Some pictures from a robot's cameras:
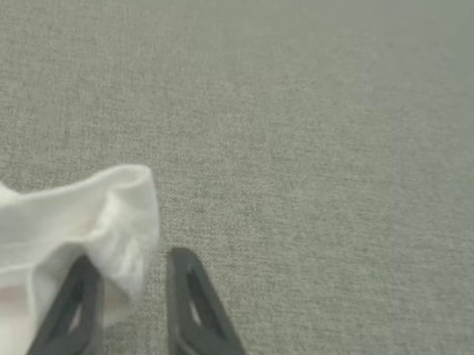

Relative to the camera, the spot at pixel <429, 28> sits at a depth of 31.2 centimetres.
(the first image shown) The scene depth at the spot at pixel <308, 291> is 15.5 centimetres.
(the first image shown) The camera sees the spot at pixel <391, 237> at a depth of 18.3 centimetres.
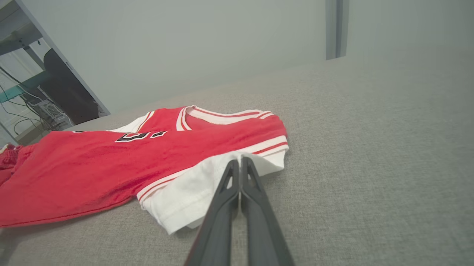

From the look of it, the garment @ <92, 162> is 21.6 centimetres from the camera.
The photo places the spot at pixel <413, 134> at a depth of 16.3 centimetres.
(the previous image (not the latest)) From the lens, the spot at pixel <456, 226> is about 19.8 centimetres away.
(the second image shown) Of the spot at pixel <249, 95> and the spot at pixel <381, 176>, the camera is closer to the spot at pixel <381, 176>.
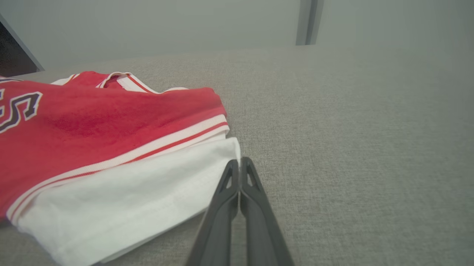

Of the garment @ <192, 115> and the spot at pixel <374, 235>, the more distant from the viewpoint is the garment @ <192, 115>.
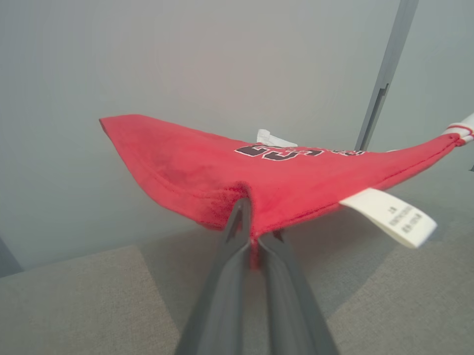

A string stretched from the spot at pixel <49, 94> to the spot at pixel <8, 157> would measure 13.1 centimetres.
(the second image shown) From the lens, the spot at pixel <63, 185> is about 20.1 centimetres away.
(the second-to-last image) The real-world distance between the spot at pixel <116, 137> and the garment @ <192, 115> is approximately 6.3 centimetres.
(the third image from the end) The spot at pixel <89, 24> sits 60.0 centimetres from the camera.
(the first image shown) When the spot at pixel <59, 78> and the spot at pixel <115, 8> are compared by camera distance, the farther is the spot at pixel <115, 8>.
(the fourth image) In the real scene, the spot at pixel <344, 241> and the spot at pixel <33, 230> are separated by 56.8 centimetres, point to point.
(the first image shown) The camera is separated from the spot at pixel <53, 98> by 16.9 centimetres.
